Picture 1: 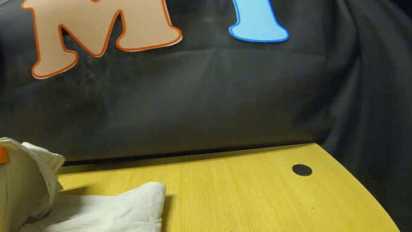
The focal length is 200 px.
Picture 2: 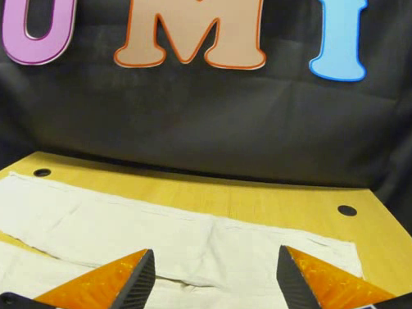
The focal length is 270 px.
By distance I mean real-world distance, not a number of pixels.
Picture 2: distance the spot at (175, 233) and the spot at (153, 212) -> approximately 0.090 m
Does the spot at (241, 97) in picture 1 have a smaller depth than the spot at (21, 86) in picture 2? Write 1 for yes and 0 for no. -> 1
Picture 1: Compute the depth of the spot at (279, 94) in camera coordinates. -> approximately 0.501 m
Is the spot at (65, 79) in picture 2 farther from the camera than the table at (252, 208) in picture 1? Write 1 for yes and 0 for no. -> 1
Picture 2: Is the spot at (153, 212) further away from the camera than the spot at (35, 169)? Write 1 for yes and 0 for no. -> 0
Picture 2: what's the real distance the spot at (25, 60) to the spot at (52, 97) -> approximately 0.136 m
